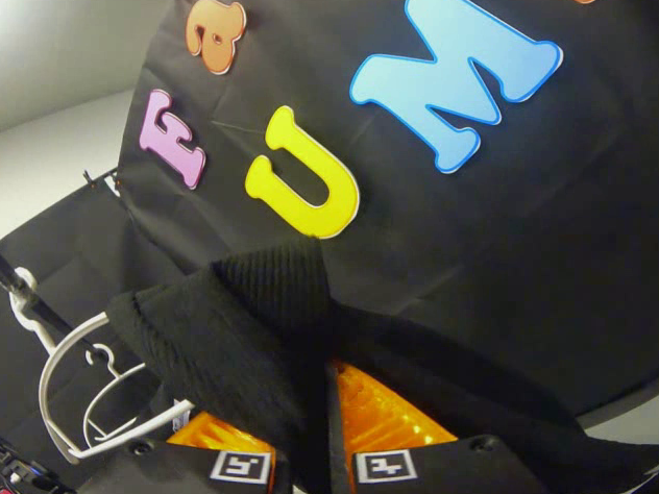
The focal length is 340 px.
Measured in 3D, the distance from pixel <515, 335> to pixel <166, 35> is 143 centimeters.
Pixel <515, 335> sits 62 centimeters from the camera.
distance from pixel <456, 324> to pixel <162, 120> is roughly 115 centimeters
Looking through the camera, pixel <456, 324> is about 69 centimeters away.
